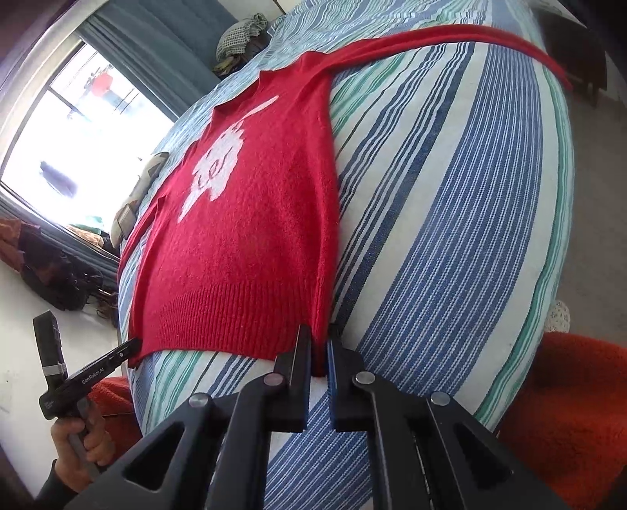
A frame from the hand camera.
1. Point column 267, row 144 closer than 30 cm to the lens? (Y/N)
Y
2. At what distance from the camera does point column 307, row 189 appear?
15.1 cm
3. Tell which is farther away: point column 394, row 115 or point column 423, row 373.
point column 394, row 115
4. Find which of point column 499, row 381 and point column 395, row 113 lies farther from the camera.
point column 395, row 113
